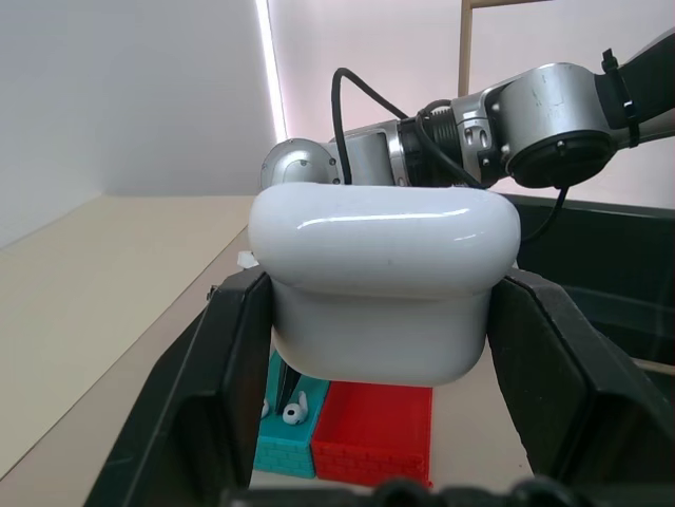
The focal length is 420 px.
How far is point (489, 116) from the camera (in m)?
0.278
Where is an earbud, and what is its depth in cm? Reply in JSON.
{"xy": [296, 411], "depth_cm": 30.2}
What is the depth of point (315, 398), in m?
0.316
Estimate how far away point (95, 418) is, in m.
0.336
